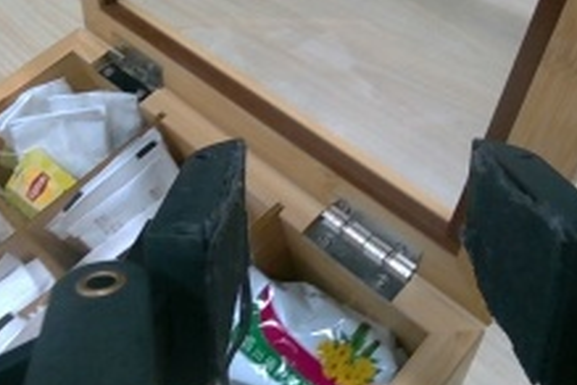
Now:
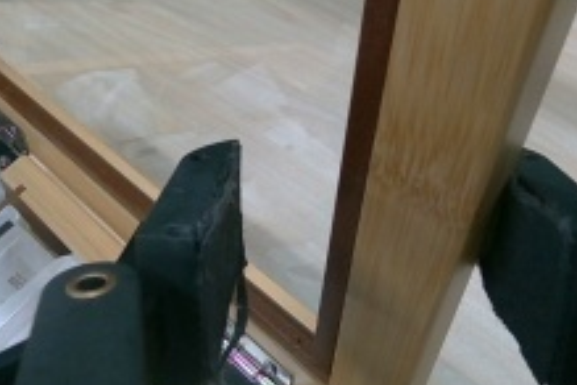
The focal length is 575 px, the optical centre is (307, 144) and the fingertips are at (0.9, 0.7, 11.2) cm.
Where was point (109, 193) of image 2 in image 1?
[251, 114]
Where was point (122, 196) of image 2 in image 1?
[262, 116]
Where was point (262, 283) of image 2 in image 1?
[396, 181]
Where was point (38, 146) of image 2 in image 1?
[177, 79]
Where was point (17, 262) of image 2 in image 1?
[156, 177]
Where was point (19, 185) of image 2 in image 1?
[160, 112]
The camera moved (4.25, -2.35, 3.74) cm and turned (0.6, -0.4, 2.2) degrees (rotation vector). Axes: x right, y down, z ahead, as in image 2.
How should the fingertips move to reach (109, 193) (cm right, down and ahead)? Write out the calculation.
In image 1: (251, 114)
Lens distortion: small
With the camera's turn undone = (251, 114) rotated by (-0.6, 0.4, -2.2) degrees = (254, 122)
Disparity in x = 254 − 109 = 145 px
Pixels from centre = 254 − 307 = -53 px
Depth = (focal length × move right − pixels from centre × move ahead) ÷ disparity = (575 × 4.25 − (-53) × 3.74) ÷ 145 = (2443.75 − (-198.22)) ÷ 145 = 2641.97 ÷ 145 = 18.2 cm
Right of the camera = (x − centre x) × depth ÷ focal length = (109 − 307) × 18.2 ÷ 575 = -6.3 cm
Down from the camera = (y − centre y) × depth ÷ focal length = (193 − 144) × 18.2 ÷ 575 = 1.6 cm
From the fingertips = (right, down, depth) − fingertips = (-6.3, 1.6, 18.2) − (0.9, 0.7, 11.2) = (-7.2, 0.9, 7.0) cm
Would the fingertips close on that exact spot? no
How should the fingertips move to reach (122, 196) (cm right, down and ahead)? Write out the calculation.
In image 1: (262, 116)
Lens distortion: small
With the camera's turn undone = (262, 116) rotated by (-0.6, 0.4, -2.2) degrees = (265, 124)
Disparity in x = 265 − 122 = 143 px
Pixels from centre = 265 − 307 = -42 px
Depth = (focal length × move right − pixels from centre × move ahead) ÷ disparity = (575 × 4.25 − (-42) × 3.74) ÷ 143 = (2443.75 − (-157.08)) ÷ 143 = 2600.83 ÷ 143 = 18.2 cm
Right of the camera = (x − centre x) × depth ÷ focal length = (122 − 307) × 18.2 ÷ 575 = -5.9 cm
Down from the camera = (y − centre y) × depth ÷ focal length = (196 − 144) × 18.2 ÷ 575 = 1.6 cm
From the fingertips = (right, down, depth) − fingertips = (-5.9, 1.6, 18.2) − (0.9, 0.7, 11.2) = (-6.8, 0.9, 7.0) cm
Would the fingertips close on that exact spot? no
